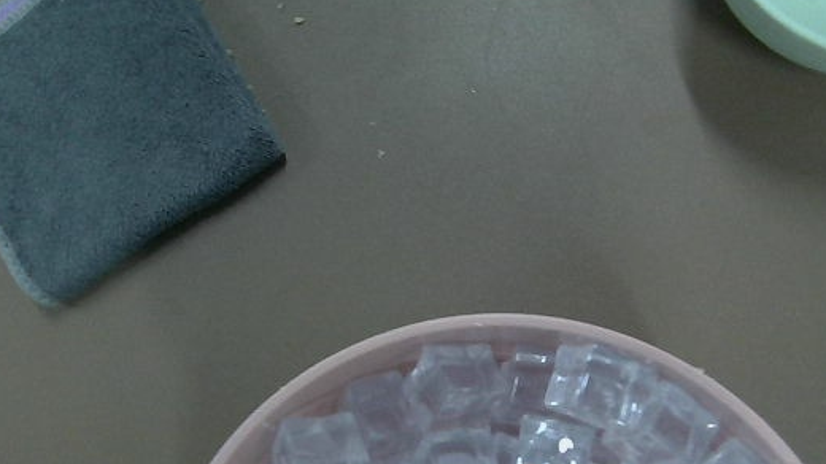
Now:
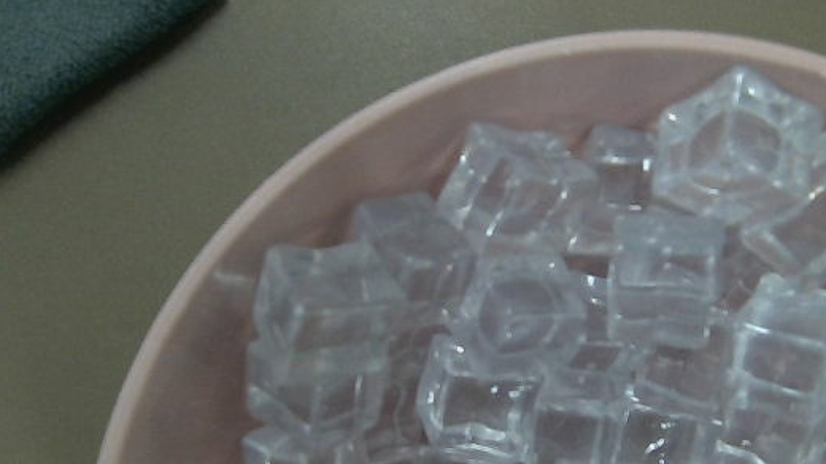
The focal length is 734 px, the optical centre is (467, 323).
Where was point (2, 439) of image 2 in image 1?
out of view
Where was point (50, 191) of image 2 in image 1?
[145, 297]
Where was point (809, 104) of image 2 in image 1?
[646, 365]
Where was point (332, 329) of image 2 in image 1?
out of view
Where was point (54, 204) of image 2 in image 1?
[147, 307]
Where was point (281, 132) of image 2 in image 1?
[318, 269]
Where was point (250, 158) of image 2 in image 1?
[292, 287]
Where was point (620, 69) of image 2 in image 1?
[522, 329]
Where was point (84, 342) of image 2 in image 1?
[160, 413]
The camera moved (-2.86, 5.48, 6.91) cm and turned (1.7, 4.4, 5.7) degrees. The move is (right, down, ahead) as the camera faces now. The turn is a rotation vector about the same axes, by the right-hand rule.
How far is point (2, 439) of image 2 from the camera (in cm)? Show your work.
Match in image 1: out of view, so can't triangulate
Depth by eye ≈ 22.7 cm
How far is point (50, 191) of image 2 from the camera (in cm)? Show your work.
Match in image 1: (145, 297)
Lens distortion: small
With the camera's turn undone = (145, 297) rotated by (-1.7, -4.4, -5.7) degrees = (75, 354)
Shift in y = 354 - 191 = 163 px
Pixels from centre = 354 - 323 = 31 px
Depth = (focal length × move down - pixels from centre × move ahead) / shift = (734 × 5.48 - 31 × 6.91) / 163 = (4022.32 - 214.21) / 163 = 3808.11 / 163 = 23.4 cm
